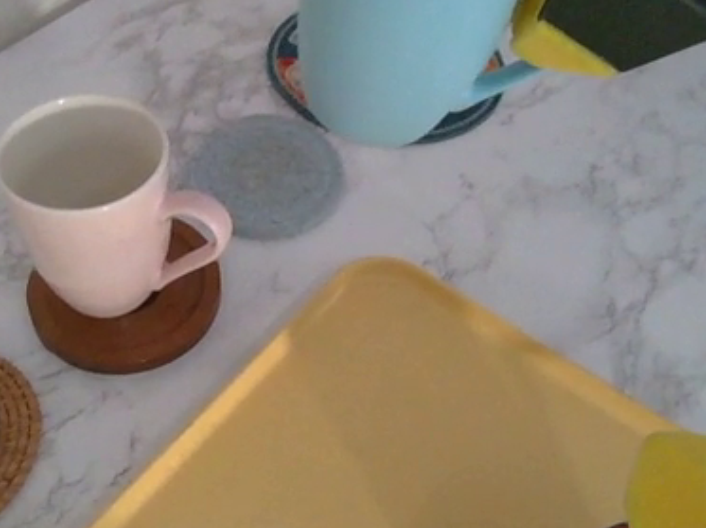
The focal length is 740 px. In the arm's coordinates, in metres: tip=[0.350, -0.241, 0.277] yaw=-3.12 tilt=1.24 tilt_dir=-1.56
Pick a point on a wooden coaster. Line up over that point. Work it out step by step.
Wooden coaster: at (148, 334)
Going straight down, the gripper lands: below the image
Error right in the image ≈ -0.058 m
Error up in the image ≈ 0.185 m
Image right, in the arm's axes = (cos(yaw), sin(yaw)) = (cos(-3.12), sin(-3.12)) = (-1.000, -0.022)
Image up, in the arm's axes = (-sin(yaw), cos(yaw)) = (0.022, -1.000)
Move = error right * image right + error up * image up = -0.058 * (-1.000, -0.022) + 0.185 * (0.022, -1.000) = (0.062, -0.184) m
New position = tip + move = (0.350, -0.241) + (0.062, -0.184) = (0.412, -0.425) m
Distance to move = sqrt(0.062^2 + (-0.184)^2) = 0.194 m
Lined up before the move (within 0.02 m)? 0.194 >= 0.02, so no
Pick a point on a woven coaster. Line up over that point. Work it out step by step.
Woven coaster: at (6, 441)
Going straight down, the gripper lands: below the image
Error right in the image ≈ -0.123 m
Error up in the image ≈ 0.124 m
Image right, in the arm's axes = (cos(yaw), sin(yaw)) = (cos(-3.12), sin(-3.12)) = (-1.000, -0.022)
Image up, in the arm's axes = (-sin(yaw), cos(yaw)) = (0.022, -1.000)
Move = error right * image right + error up * image up = -0.123 * (-1.000, -0.022) + 0.124 * (0.022, -1.000) = (0.126, -0.121) m
New position = tip + move = (0.350, -0.241) + (0.126, -0.121) = (0.476, -0.362) m
Distance to move = sqrt(0.126^2 + (-0.121)^2) = 0.175 m
Lined up before the move (within 0.02 m)? 0.175 >= 0.02, so no
